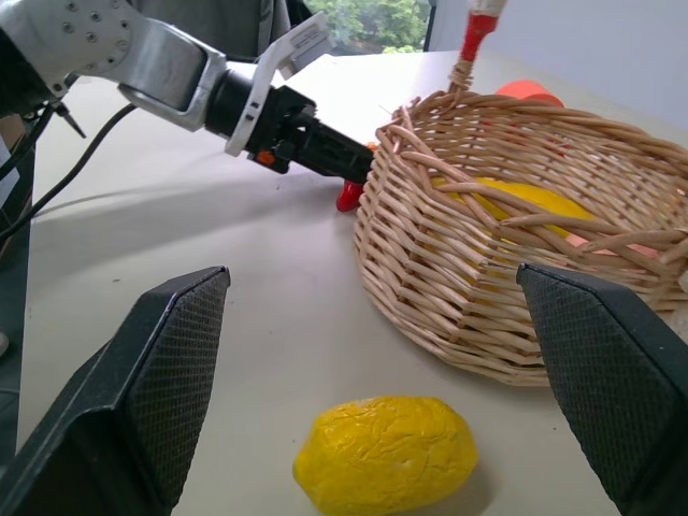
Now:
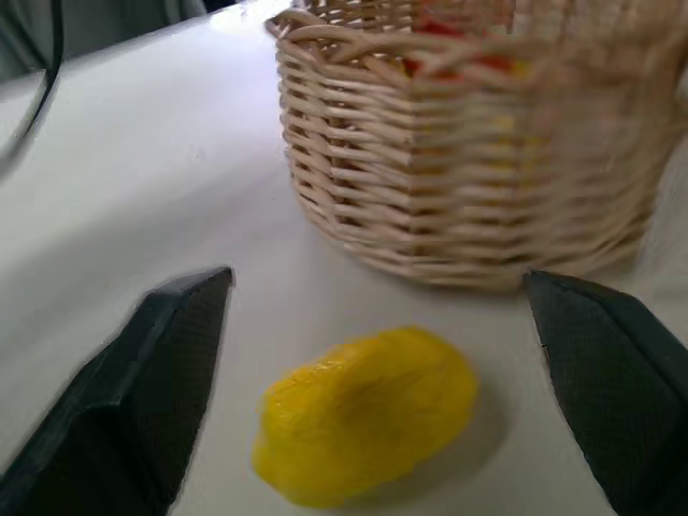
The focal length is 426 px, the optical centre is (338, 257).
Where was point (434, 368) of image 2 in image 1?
[454, 437]
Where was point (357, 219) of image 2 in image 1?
[413, 302]
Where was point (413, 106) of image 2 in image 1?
[493, 242]
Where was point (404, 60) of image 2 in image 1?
[495, 208]
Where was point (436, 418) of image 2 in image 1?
[446, 476]
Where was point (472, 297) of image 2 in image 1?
[488, 389]
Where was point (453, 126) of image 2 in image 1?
[516, 263]
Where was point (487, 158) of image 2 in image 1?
hidden
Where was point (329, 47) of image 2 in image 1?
[441, 176]
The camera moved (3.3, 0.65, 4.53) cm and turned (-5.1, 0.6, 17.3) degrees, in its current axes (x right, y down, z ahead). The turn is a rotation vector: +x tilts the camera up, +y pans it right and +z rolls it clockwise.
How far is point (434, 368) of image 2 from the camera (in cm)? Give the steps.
Same point in image 1: (454, 437)
Lens distortion: small
With the camera's turn undone = (454, 437) rotated by (5.1, -0.6, -17.3) degrees = (487, 354)
Shift in x = 487 - 434 = 53 px
Pixels from centre = 487 - 338 = 149 px
Depth = (focal length * move right - pixels from centre * move ahead) / shift = (426 * 3.3 - 149 * 4.53) / 53 = (1405.8 - 674.97) / 53 = 730.83 / 53 = 13.8 cm
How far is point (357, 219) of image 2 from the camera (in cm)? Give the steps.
Same point in image 1: (413, 302)
Lens distortion: small
With the camera's turn undone = (413, 302) rotated by (5.1, -0.6, -17.3) degrees = (413, 241)
Shift in x = 413 - 357 = 56 px
Pixels from centre = 413 - 338 = 75 px
Depth = (focal length * move right - pixels from centre * move ahead) / shift = (426 * 3.3 - 75 * 4.53) / 56 = (1405.8 - 339.75) / 56 = 1066.05 / 56 = 19.0 cm
